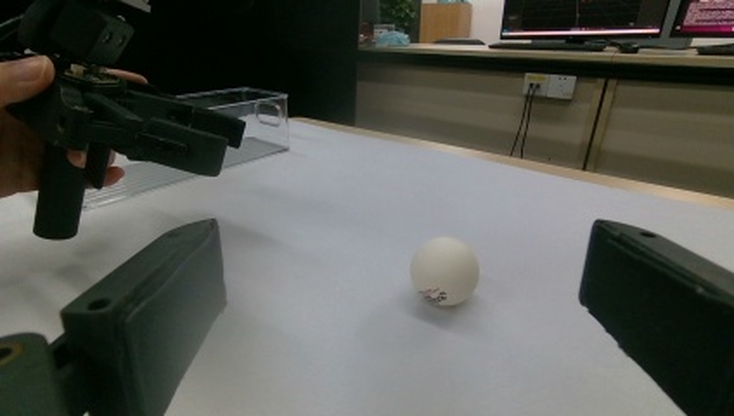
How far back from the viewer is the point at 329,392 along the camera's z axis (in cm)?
17.3

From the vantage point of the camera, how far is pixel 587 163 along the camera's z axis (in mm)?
1429

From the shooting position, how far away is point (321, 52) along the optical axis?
50.54 inches

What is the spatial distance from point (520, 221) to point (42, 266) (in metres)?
0.369

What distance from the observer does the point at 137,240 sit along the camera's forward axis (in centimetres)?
29.8

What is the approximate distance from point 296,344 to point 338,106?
4.251 feet

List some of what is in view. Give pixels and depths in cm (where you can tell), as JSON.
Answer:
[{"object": "ball", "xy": [445, 271], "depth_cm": 20.6}, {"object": "container", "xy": [234, 113]}]

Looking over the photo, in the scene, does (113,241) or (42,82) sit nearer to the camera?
(42,82)

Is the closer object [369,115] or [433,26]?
[369,115]

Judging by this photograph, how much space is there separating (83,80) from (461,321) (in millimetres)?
253

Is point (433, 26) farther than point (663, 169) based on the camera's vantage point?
Yes

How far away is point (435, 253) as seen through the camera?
8.34 inches

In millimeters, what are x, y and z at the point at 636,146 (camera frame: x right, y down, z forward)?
(958, -217, 1327)

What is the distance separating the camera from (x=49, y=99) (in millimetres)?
187

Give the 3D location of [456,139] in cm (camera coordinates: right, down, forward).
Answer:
(40.9, -30.9, 171.4)

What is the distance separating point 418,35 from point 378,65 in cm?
49.6

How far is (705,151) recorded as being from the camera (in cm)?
121.4

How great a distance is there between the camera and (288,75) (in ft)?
3.963
